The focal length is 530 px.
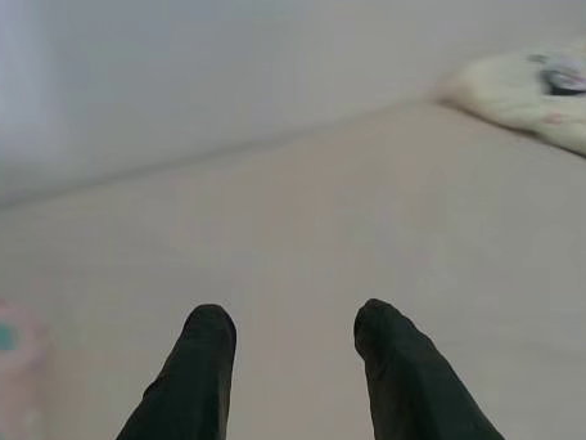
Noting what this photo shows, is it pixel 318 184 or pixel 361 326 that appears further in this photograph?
pixel 318 184

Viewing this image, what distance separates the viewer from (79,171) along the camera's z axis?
85.6 cm

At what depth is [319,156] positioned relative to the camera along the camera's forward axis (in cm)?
95.5

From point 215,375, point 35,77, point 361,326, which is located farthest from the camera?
point 35,77

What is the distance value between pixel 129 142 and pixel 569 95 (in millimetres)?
849

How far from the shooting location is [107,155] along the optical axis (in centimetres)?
86.5

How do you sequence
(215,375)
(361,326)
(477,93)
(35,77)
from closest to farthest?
(215,375), (361,326), (35,77), (477,93)

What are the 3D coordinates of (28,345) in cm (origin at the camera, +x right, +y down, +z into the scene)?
(-28.5, 13.5, 53.8)

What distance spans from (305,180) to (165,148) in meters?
0.251

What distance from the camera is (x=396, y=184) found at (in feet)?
2.896

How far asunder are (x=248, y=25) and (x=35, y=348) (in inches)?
23.84

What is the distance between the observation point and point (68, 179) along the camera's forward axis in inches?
33.59

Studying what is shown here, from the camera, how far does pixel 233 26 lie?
870mm

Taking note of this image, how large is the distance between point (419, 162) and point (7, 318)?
2.280 feet

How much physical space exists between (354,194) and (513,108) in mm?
411

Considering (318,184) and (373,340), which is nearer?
(373,340)

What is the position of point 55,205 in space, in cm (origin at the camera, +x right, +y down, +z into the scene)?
(-38.7, -2.4, 83.0)

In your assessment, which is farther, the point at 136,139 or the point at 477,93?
the point at 477,93

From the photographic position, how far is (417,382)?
0.077 meters

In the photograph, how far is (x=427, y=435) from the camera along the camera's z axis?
6.9 centimetres

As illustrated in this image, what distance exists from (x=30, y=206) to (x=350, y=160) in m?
0.548

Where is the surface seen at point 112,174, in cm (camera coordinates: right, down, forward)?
(-31.1, -7.8, 88.4)

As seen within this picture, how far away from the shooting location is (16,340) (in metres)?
0.526
